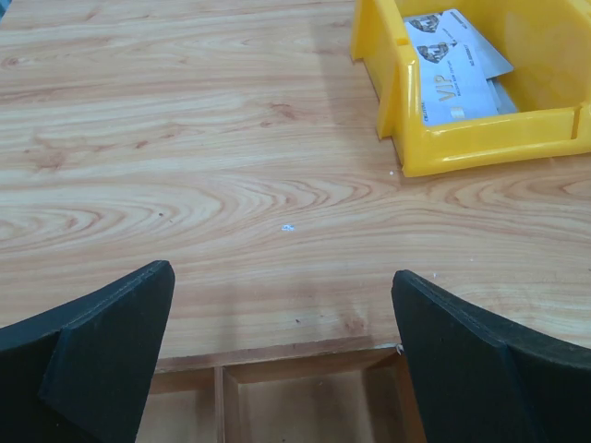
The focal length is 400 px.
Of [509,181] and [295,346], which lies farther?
[509,181]

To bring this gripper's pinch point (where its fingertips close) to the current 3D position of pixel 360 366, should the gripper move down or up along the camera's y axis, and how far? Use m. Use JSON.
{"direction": "down", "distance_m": 0.052}

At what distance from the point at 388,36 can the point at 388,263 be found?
13.5 centimetres

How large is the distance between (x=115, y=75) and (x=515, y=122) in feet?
1.031

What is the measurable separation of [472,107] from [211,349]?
23.3 cm

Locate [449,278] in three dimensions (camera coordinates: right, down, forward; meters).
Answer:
(0.090, 0.033, 0.236)

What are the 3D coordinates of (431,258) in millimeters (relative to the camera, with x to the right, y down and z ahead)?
(81, 23, 243)

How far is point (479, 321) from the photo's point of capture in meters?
0.095

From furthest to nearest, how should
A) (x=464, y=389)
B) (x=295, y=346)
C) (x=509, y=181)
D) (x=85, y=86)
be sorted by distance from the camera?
1. (x=85, y=86)
2. (x=509, y=181)
3. (x=295, y=346)
4. (x=464, y=389)

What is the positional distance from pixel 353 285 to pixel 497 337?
0.150 metres

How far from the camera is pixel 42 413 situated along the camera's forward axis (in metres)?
0.074

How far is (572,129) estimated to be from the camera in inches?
9.64

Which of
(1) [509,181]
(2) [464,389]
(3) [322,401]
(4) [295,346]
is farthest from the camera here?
(1) [509,181]

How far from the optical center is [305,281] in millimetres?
237

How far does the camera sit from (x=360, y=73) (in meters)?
0.334

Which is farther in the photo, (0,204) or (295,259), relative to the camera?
(0,204)

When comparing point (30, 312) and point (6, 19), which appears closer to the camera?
point (30, 312)

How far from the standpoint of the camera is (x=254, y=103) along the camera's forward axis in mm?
318

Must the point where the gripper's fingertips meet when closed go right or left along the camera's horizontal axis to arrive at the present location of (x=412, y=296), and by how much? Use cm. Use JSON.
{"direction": "right", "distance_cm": 4.4}

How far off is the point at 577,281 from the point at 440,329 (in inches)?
6.91

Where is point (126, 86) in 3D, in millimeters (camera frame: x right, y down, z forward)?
(-145, -116, 335)

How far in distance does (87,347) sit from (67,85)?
1.064ft

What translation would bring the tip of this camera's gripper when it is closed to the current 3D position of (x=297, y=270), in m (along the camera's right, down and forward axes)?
(0.008, 0.010, 0.092)

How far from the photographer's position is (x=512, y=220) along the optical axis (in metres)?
0.255

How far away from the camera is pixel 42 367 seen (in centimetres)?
7.5

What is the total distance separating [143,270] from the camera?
0.137 m

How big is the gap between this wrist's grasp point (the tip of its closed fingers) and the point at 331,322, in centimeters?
8.7
